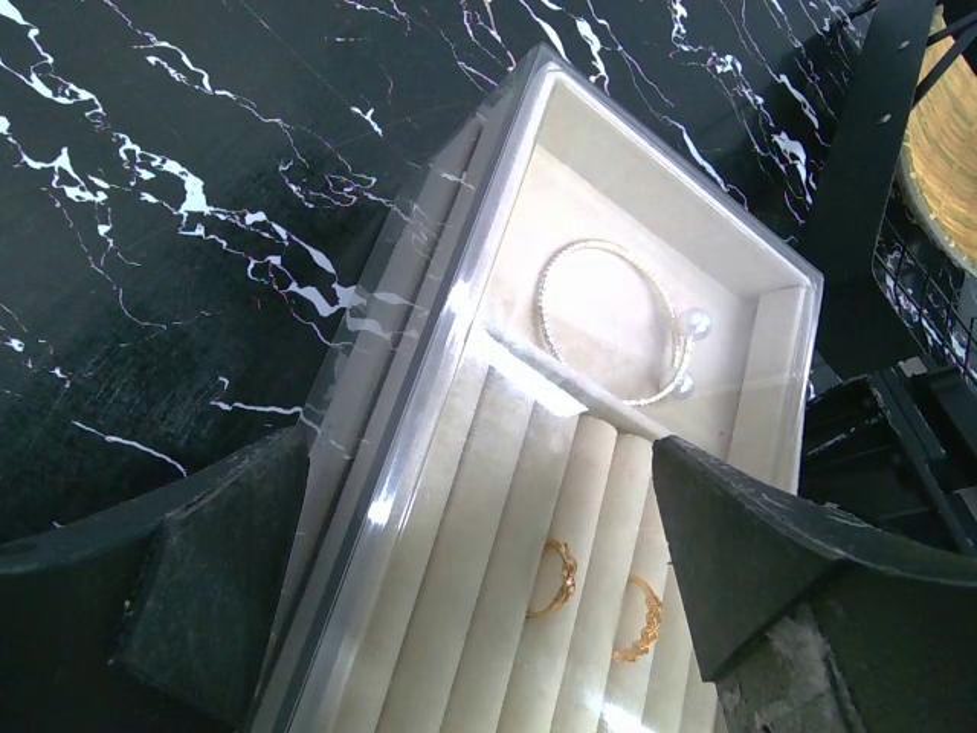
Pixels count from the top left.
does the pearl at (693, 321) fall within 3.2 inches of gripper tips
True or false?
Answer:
false
